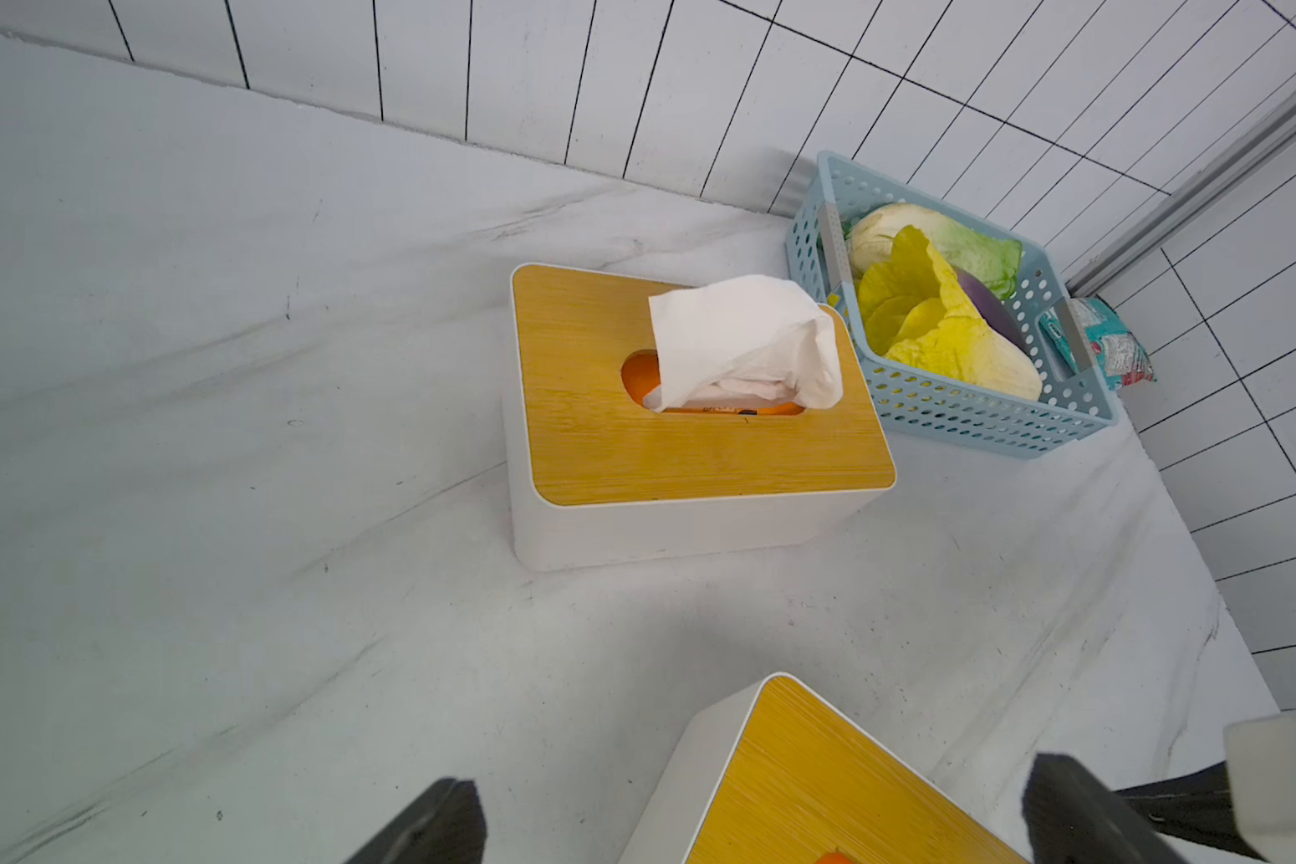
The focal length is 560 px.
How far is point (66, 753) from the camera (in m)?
0.22
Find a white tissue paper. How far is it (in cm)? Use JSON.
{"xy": [747, 347], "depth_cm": 26.1}
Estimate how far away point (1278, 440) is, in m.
0.63
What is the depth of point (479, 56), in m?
0.40
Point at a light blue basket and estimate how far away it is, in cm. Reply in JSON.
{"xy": [925, 403], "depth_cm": 45.1}
